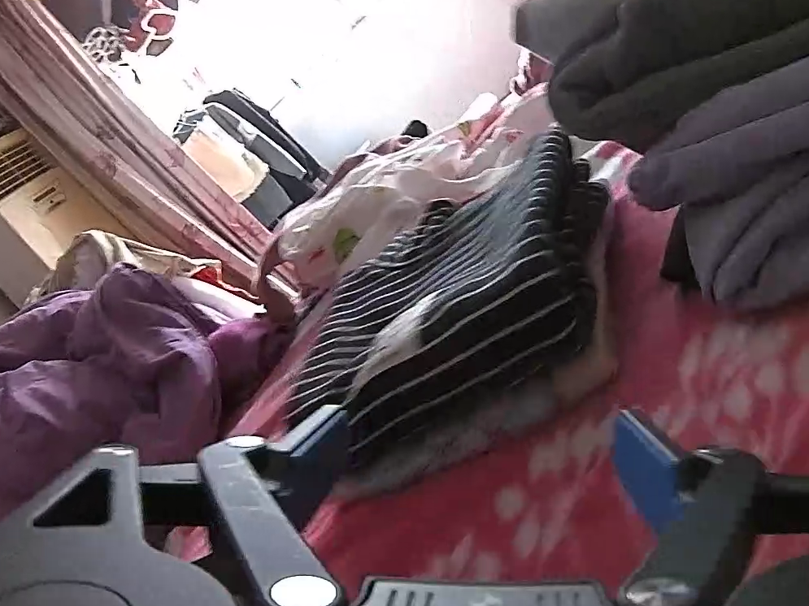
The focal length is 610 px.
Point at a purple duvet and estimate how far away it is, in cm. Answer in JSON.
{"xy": [124, 360], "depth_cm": 69.9}
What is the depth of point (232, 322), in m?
0.833
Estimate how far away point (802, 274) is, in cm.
20.0
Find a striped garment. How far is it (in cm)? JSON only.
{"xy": [481, 297], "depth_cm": 25.6}
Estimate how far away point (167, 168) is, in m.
2.009
